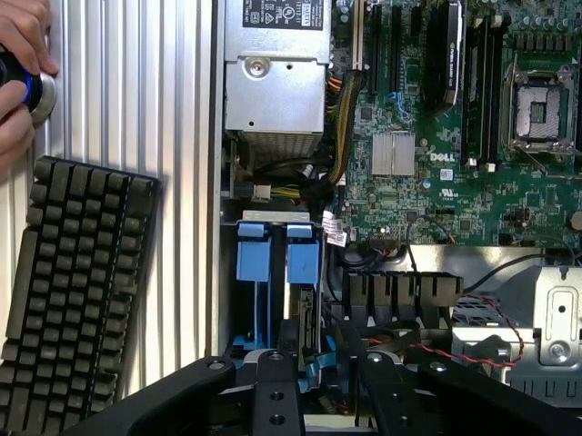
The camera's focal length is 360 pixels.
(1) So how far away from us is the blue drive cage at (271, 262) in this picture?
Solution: 10.1 inches
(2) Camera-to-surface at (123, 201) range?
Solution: 14.5 inches
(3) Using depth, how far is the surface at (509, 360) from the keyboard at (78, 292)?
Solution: 15.3 inches
